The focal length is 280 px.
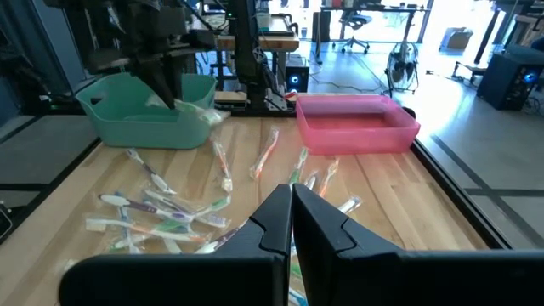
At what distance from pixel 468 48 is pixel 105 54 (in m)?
4.85

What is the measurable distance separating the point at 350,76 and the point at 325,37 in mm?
1288

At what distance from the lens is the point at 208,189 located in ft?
1.67

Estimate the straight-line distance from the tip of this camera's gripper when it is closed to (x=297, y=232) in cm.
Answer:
1.8

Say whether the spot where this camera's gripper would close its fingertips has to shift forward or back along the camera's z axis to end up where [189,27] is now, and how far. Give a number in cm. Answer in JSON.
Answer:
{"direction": "forward", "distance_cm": 27.4}

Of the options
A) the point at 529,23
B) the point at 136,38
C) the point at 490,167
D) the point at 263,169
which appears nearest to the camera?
the point at 136,38

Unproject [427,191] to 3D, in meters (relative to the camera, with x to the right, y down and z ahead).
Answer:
(0.295, 0.077, 0.514)

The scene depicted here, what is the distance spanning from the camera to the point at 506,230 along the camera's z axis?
59.03 inches

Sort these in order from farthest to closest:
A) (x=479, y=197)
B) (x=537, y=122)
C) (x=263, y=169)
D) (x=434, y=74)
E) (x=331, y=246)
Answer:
(x=434, y=74)
(x=537, y=122)
(x=479, y=197)
(x=263, y=169)
(x=331, y=246)

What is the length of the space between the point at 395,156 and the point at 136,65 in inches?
20.96

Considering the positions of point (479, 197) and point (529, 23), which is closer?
point (479, 197)

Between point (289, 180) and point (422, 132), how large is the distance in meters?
2.32

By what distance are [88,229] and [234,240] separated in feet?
1.48

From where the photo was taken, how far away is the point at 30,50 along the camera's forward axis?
8.644ft

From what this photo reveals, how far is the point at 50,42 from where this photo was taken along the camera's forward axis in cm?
277.0

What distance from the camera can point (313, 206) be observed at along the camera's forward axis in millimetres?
84

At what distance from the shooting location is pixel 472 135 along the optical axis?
2.39m

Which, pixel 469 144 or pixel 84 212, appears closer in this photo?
pixel 84 212

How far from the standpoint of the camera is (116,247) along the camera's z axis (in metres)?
0.39

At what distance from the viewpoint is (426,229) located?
43.7 centimetres

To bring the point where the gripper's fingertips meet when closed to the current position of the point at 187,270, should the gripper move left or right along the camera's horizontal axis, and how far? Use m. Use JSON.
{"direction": "left", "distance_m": 0.021}

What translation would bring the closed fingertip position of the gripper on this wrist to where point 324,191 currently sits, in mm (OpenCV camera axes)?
(88, 56, 397)

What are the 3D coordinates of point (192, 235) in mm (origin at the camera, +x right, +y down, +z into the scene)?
(-116, 126, 412)

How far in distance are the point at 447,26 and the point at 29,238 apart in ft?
16.16

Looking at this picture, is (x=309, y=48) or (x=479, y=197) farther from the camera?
(x=309, y=48)

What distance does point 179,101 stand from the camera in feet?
1.38

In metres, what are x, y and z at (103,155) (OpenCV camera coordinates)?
(-0.360, 0.009, 0.591)
